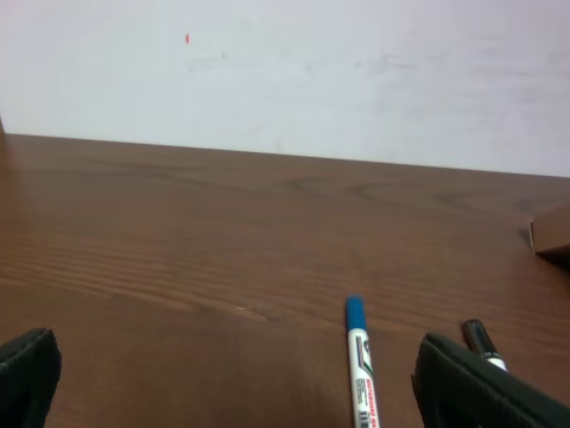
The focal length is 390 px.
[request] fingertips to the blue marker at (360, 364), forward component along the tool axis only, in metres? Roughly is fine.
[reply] 0.13 metres
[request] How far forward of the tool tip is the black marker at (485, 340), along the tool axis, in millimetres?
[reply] 149 millimetres
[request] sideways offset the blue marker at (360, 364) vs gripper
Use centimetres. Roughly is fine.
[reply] 9 centimetres to the right
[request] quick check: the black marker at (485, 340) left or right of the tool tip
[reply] right
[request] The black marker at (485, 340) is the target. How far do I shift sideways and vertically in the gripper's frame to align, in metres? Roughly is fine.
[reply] 0.19 metres to the right, 0.14 metres down
